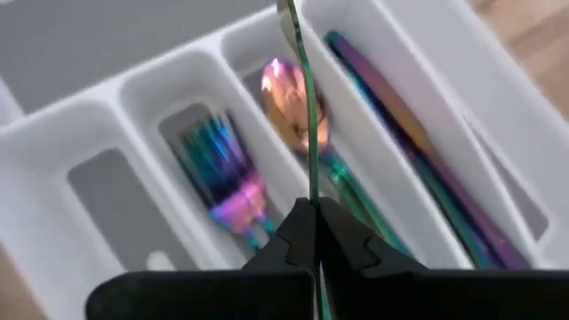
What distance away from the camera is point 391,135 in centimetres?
20.4

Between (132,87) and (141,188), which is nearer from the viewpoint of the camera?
(132,87)

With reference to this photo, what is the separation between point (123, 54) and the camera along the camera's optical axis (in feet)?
0.605

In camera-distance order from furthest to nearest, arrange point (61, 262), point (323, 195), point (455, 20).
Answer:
point (455, 20) → point (323, 195) → point (61, 262)

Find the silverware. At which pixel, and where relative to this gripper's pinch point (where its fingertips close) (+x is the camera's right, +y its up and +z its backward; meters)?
(222, 169), offset (-0.047, 0.015, -0.056)

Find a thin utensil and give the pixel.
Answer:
(313, 151)

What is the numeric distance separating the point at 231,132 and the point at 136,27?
0.103 metres

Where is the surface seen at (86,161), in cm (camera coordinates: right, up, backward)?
(-12.0, 0.1, -17.1)

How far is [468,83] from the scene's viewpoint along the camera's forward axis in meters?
0.229

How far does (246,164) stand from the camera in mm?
171

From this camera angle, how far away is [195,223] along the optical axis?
13.6 cm

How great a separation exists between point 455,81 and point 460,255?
141mm

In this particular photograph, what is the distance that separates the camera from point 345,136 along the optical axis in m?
0.197

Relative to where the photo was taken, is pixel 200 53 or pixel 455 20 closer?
pixel 200 53

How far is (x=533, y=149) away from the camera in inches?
8.63

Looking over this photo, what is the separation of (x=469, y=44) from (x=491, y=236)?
143 mm

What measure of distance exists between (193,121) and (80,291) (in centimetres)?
10.5

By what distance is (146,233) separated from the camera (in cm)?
16.7

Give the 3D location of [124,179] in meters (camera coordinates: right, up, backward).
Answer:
(-0.098, -0.010, -0.173)
